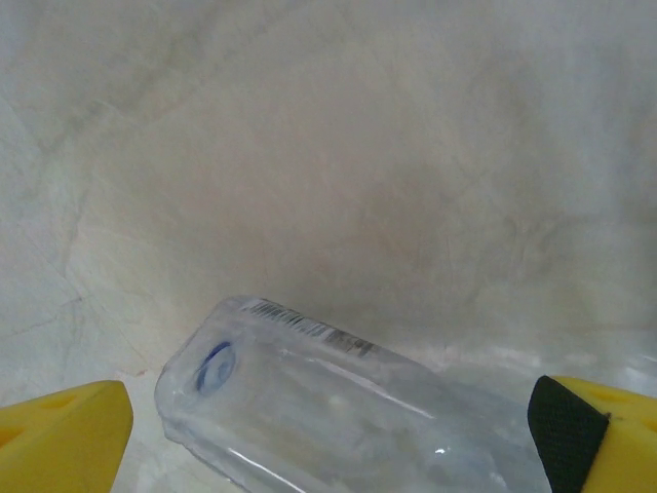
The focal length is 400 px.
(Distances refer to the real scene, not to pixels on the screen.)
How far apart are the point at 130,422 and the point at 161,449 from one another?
0.17 metres

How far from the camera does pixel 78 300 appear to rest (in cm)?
22.6

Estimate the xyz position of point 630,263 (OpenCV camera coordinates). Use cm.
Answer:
(7.7, 0.4, 10.0)

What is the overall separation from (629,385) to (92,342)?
0.824 ft

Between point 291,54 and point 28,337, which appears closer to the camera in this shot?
point 291,54

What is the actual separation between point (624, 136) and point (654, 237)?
0.085 ft

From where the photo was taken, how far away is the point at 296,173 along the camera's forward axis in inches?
5.37

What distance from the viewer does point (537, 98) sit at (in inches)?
3.89

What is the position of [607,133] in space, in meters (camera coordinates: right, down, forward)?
(0.067, -0.027, 0.095)

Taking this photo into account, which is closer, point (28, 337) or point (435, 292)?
point (435, 292)

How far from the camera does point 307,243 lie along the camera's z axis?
14.3cm

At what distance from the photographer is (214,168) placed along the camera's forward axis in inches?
6.00

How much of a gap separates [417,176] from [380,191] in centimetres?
1.3

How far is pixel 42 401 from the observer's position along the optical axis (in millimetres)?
80

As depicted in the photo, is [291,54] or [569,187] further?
[291,54]

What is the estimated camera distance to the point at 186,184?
16.1 cm

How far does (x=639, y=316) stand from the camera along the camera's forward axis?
0.339ft

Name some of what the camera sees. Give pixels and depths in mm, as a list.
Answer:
- table [359,155]: 124 mm
